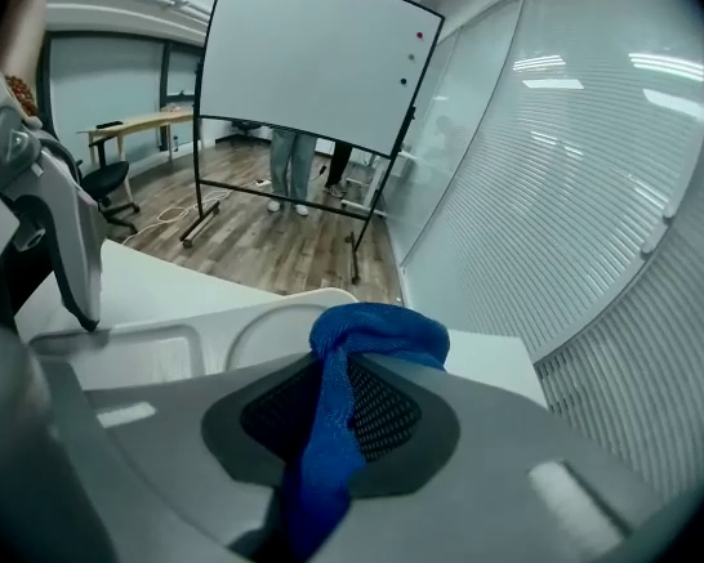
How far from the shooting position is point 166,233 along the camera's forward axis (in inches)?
41.38

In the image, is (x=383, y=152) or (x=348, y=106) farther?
(x=383, y=152)

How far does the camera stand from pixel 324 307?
0.147 meters

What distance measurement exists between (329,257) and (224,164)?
206.2cm

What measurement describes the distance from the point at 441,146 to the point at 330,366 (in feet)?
5.777

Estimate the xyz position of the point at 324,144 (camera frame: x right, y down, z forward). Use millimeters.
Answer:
(-424, -2176, 2634)

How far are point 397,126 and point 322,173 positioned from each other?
1959 mm

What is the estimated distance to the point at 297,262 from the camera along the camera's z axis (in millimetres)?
1329

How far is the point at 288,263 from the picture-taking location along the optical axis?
129.6 centimetres

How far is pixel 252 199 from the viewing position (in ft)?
5.441

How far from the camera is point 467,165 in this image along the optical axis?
95.8 centimetres

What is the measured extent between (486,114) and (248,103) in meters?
1.364

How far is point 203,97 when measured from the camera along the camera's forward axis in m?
0.618

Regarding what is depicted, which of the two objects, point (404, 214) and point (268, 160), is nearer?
point (404, 214)

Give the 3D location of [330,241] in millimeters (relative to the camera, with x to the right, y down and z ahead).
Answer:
(-180, -339, 1616)

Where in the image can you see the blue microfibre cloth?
[371, 334]

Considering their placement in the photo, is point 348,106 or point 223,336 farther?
point 348,106

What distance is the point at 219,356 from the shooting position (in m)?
0.096
